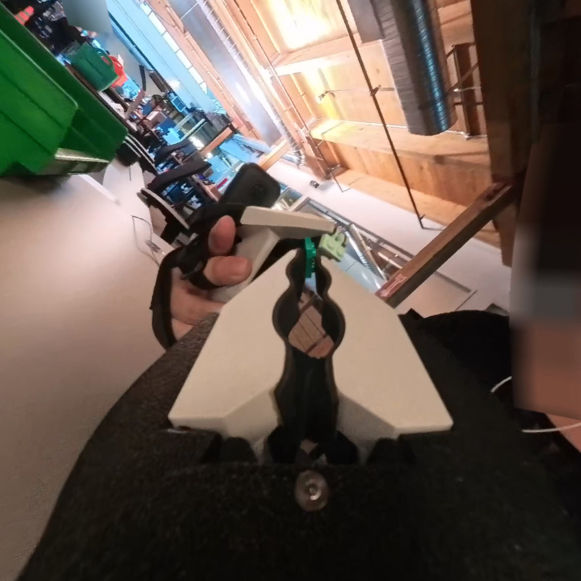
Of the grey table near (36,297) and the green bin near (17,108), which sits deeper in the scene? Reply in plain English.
I'd go with the green bin.
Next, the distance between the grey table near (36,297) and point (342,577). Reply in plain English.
About 25.5 centimeters apart.
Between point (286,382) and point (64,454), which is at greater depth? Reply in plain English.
Point (64,454).
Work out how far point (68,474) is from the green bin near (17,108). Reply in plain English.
I get 30.3 centimeters.
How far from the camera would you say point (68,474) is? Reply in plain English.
It's roughly 14.7 centimeters from the lens.
